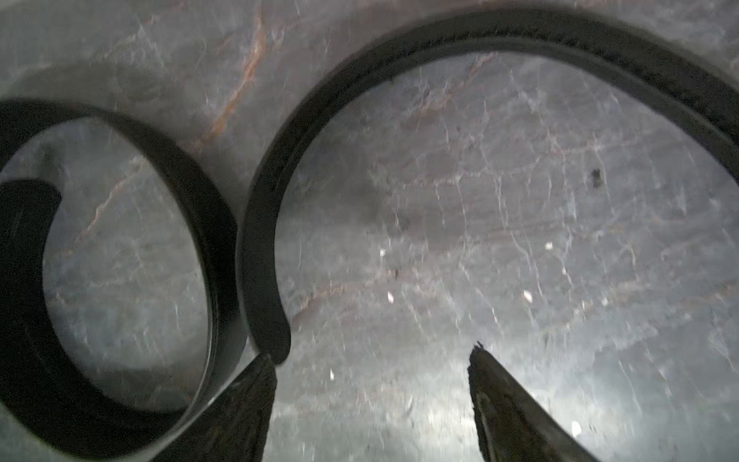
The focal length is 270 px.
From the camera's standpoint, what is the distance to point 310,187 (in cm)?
15.6

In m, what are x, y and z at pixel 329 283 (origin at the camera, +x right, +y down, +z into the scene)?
(-0.023, 0.028, 0.159)

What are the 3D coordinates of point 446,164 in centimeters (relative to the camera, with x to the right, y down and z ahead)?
(4.1, -3.3, 14.2)

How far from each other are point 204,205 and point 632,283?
0.726 feet

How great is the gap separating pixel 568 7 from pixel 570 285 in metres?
0.127

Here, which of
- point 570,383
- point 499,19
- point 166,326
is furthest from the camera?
point 166,326

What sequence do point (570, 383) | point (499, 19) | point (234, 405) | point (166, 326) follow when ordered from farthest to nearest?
1. point (166, 326)
2. point (570, 383)
3. point (499, 19)
4. point (234, 405)

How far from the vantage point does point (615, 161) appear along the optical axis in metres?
0.128

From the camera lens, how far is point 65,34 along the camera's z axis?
17.6 cm

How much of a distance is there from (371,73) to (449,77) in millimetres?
41

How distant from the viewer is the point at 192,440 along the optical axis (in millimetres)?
65

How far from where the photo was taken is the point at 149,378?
18.6 cm

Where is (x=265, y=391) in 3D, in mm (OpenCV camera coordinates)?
(-33, 48, 90)

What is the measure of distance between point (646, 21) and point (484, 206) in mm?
107

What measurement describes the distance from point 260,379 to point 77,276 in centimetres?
19.8

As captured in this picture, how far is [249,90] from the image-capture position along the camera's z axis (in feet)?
0.516

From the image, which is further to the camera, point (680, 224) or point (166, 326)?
point (166, 326)

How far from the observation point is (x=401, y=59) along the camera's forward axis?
13.5 cm

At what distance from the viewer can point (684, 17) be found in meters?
0.118

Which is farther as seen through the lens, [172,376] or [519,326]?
[172,376]

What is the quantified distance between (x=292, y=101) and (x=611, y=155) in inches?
6.59

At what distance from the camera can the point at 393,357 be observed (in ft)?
0.512
